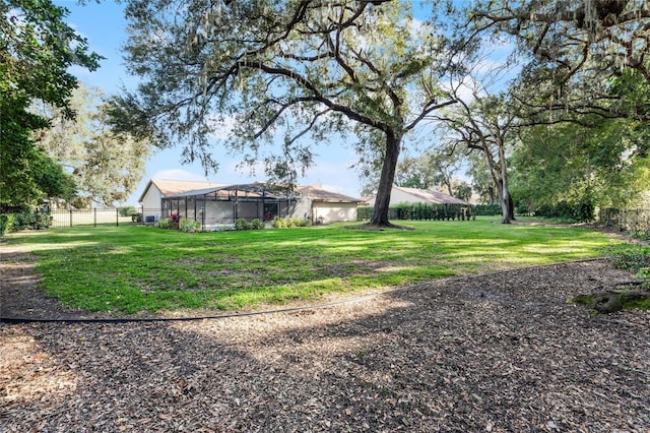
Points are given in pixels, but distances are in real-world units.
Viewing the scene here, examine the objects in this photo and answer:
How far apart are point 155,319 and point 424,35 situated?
39.2ft

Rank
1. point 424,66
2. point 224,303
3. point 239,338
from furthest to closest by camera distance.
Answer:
point 424,66 > point 224,303 > point 239,338

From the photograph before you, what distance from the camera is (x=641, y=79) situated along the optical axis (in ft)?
33.3

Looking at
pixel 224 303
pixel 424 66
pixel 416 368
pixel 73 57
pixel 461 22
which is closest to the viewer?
pixel 416 368

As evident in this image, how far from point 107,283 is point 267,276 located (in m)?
2.80

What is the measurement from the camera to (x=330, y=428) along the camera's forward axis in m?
2.09

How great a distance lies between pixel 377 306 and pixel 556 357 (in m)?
2.10

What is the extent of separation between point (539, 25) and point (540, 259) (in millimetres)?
5921

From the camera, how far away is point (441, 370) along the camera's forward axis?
278cm

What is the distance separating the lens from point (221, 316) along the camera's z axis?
411cm

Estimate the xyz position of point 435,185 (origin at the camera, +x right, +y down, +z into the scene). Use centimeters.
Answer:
(1916, -539, 5434)

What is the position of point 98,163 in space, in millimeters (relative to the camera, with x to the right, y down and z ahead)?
(-18456, -4335, 25406)

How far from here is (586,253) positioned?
8281mm

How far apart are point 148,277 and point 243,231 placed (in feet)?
37.9

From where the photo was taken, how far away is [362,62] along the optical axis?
12273 millimetres

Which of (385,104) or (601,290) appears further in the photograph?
(385,104)

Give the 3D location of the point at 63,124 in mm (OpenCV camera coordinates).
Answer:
(-19276, -6775, 23031)

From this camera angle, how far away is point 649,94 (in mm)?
10102

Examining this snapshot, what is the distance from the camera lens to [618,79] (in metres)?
11.1

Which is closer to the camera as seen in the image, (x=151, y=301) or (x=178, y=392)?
(x=178, y=392)

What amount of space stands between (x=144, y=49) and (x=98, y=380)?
8797 mm

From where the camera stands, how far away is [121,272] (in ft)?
20.6

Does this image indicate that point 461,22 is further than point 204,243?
No
